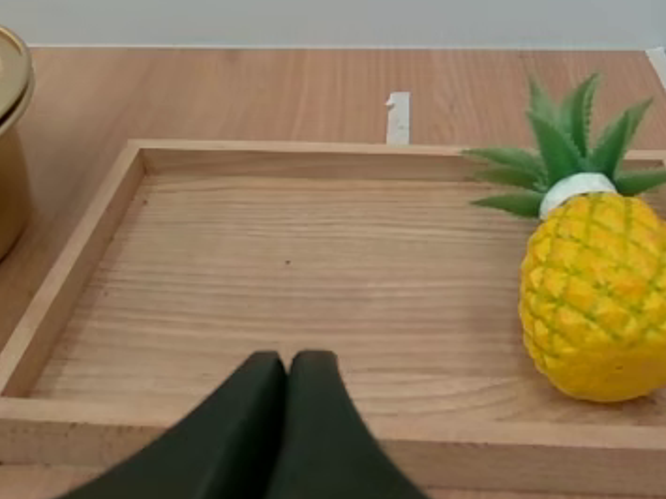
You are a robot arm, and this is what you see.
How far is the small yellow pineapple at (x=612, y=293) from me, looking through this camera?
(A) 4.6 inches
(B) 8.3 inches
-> B
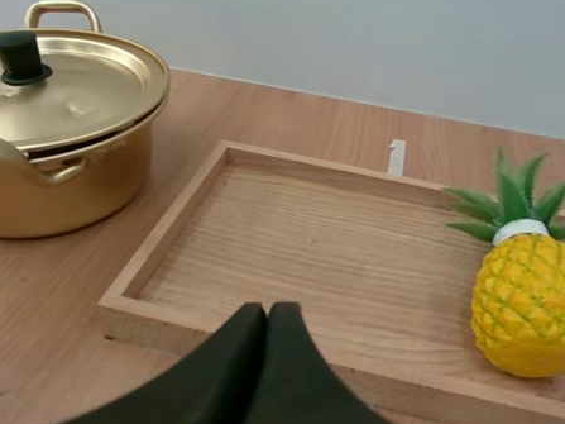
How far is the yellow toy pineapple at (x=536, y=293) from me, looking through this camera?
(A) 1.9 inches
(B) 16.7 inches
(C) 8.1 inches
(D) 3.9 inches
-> C
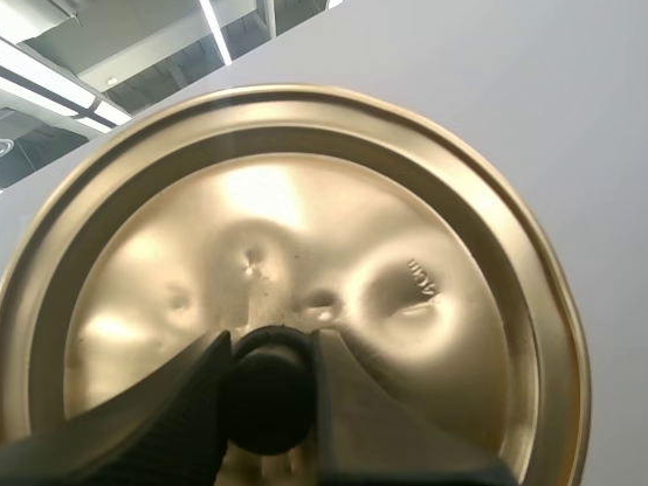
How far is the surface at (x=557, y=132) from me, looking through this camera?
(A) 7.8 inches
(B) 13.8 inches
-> A
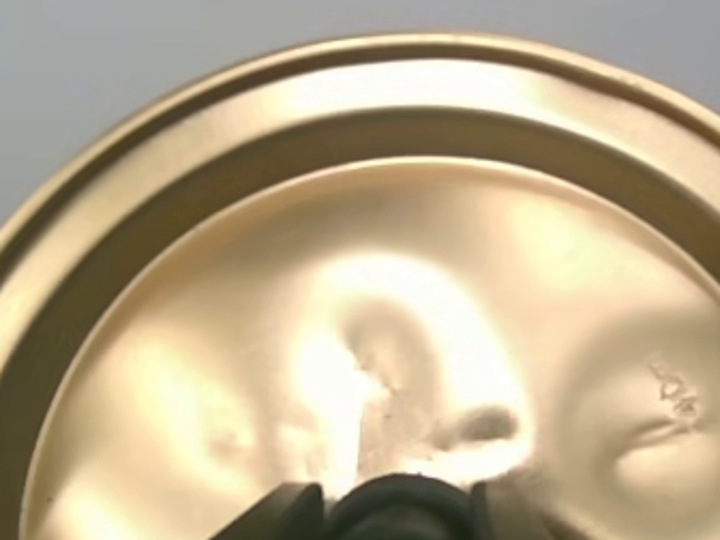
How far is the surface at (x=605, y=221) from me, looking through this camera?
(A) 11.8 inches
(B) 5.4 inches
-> B
